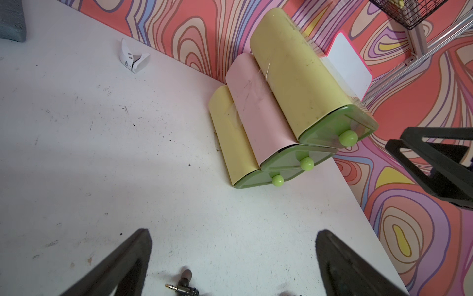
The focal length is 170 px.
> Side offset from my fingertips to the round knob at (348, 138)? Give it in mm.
Maybe 166 mm right.
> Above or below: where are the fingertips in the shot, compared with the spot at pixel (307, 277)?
In the shot, the fingertips are above the spot at pixel (307, 277).
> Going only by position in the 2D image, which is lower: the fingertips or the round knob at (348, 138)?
In the 2D image, the fingertips appear lower than the round knob at (348, 138).
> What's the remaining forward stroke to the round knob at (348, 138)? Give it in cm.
16.1 cm from the fingertips.
